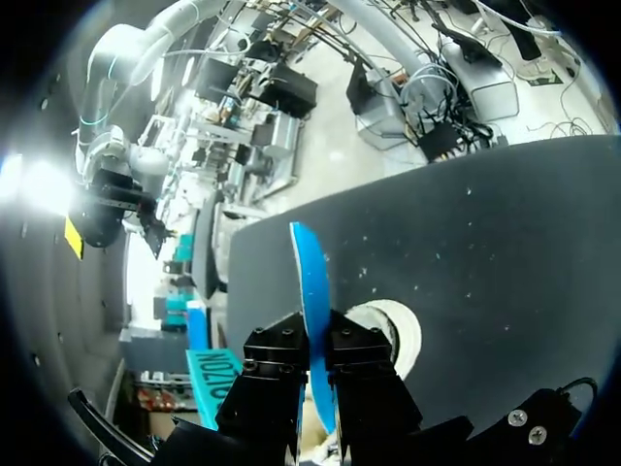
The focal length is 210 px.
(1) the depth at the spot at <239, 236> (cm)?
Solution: Roughly 60.2 centimeters.
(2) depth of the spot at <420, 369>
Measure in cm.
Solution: Approximately 14.7 centimeters.
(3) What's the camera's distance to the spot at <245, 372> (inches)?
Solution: It's about 2.6 inches away.
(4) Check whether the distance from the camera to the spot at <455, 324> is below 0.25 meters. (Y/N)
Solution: Y.
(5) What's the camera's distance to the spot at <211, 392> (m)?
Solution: It's roughly 0.315 meters from the lens.
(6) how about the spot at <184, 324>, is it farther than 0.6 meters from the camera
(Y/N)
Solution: Y.
